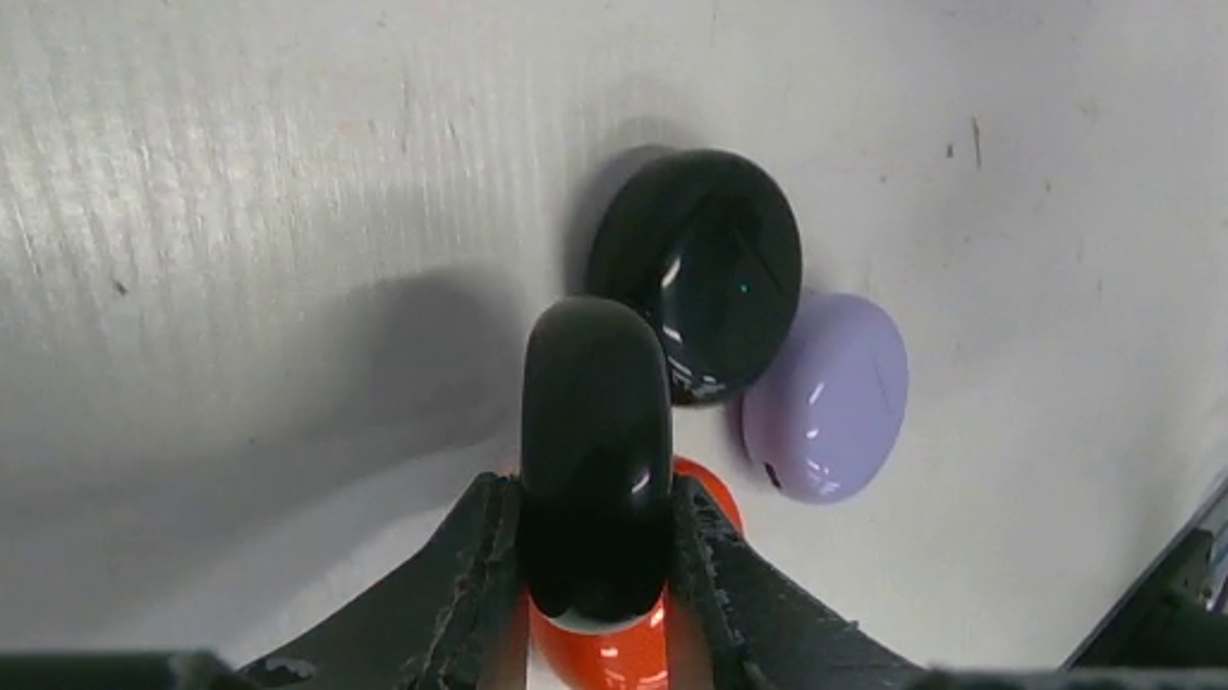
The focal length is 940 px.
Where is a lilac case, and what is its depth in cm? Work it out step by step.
Location: (827, 394)
Opposite edges: (777, 487), (886, 312)
Size in pixels = √((886 − 777)² + (487 − 312)²) = 206 px
True size ≈ 4.7 cm
Distance from the camera = focal length × true size ÷ size in pixels = 940 × 4.7 ÷ 206 = 21.4 cm
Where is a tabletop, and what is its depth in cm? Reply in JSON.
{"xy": [192, 106], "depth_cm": 12.0}
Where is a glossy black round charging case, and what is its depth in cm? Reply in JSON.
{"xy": [700, 274], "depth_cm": 16.4}
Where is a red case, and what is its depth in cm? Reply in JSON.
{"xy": [611, 662], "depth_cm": 16.9}
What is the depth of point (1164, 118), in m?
0.380
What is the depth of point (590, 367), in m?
0.122
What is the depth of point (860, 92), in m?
0.224
